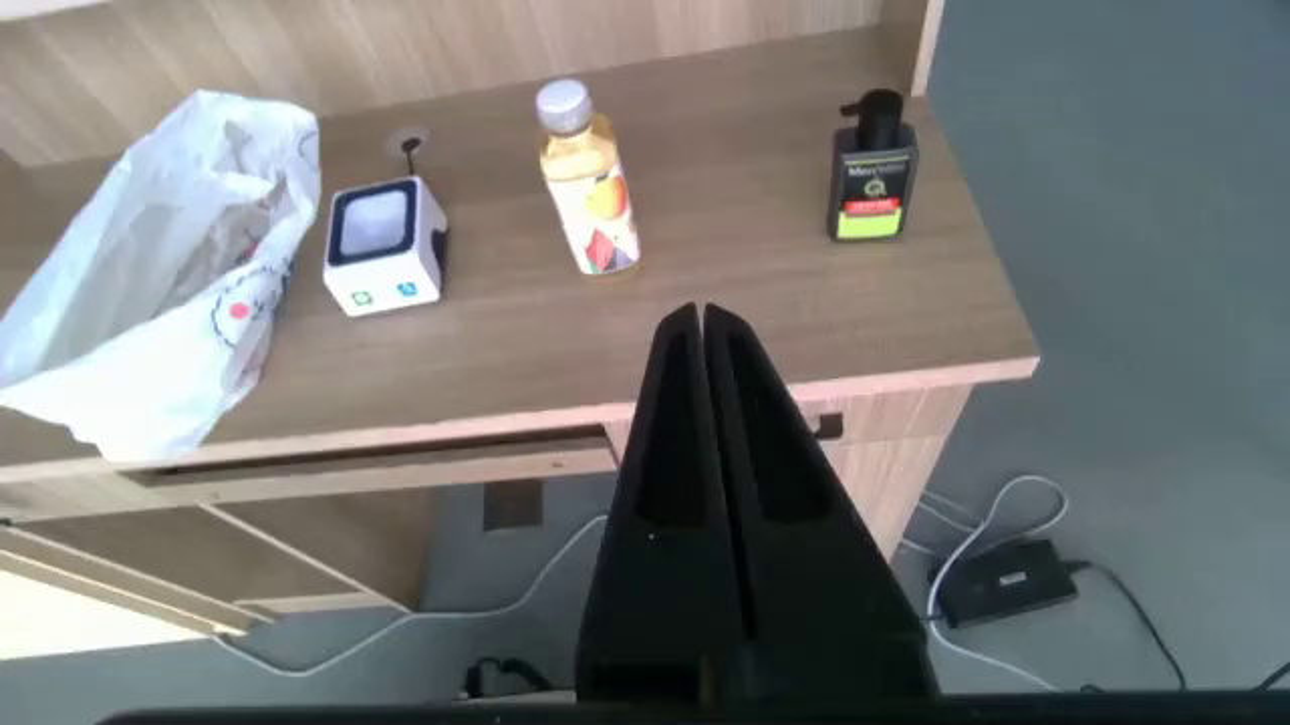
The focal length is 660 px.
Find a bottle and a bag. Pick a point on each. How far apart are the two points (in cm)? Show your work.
Bottle: pixel (585, 178), depth ≈ 51.6 cm
Bag: pixel (172, 252), depth ≈ 64.0 cm
Gap across the image ≈ 41.7 cm
Depth gap = 64.0 - 51.6 = 12.4 cm
Straight-line distance = √(gap across the image² + depth gap²) = √(41.7² + 12.4²) = 43.5 cm
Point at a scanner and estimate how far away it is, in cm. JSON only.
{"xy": [381, 248], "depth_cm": 60.6}
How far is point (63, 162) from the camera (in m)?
0.893
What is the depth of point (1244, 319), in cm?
131.0
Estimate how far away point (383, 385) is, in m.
0.592
